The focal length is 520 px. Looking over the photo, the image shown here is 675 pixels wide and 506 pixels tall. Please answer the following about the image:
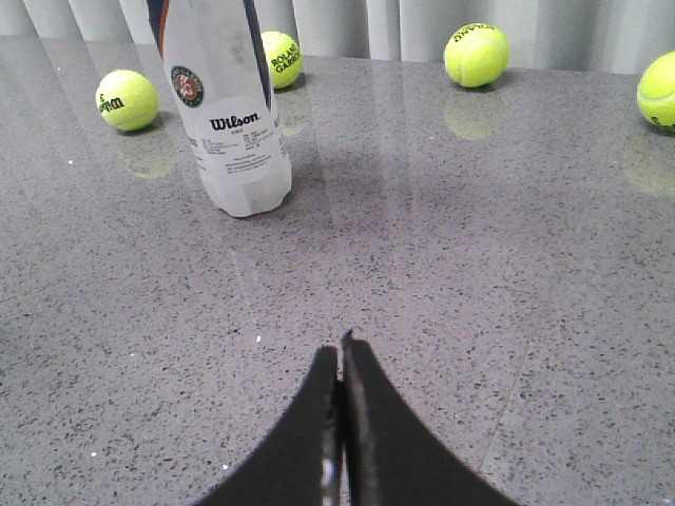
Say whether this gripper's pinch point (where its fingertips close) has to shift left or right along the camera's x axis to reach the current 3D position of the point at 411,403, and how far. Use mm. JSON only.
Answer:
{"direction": "right", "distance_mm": 38}

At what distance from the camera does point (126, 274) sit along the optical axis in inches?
15.36

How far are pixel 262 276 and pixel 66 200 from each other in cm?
23.7

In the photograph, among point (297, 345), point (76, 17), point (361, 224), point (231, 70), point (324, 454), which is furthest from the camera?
point (76, 17)

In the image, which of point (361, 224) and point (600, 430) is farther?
point (361, 224)

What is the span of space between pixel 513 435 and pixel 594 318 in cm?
9.6

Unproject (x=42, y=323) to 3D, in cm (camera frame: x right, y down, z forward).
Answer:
(-19.9, 5.6, 35.8)

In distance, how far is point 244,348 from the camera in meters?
0.32

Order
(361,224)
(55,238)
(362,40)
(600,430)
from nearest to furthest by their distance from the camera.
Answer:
(600,430) → (361,224) → (55,238) → (362,40)

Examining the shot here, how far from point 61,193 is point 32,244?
0.08 m

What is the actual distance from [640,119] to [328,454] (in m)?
0.52

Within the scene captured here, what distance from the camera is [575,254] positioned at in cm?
35.0

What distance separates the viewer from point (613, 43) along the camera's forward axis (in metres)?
0.59

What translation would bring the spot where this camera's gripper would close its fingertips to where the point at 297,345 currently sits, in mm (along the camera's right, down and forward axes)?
(-25, 31, 198)

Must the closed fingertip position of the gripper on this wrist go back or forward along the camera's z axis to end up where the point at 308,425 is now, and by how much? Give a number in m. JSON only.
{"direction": "back", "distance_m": 0.036}

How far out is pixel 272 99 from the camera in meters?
0.39

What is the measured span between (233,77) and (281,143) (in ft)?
0.24

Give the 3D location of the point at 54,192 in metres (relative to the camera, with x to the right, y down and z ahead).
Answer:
(-0.268, -0.046, 0.501)

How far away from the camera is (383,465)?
69mm

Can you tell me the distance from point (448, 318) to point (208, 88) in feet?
0.73

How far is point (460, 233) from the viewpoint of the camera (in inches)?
15.10

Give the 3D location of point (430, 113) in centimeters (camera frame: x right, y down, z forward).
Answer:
(10.3, -13.5, 55.1)

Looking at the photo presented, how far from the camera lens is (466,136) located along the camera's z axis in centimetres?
50.2

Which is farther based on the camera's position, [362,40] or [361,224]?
[362,40]

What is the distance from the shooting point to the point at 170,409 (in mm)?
288

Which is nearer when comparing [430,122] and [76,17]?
[430,122]

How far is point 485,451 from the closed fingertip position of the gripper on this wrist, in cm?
16.4
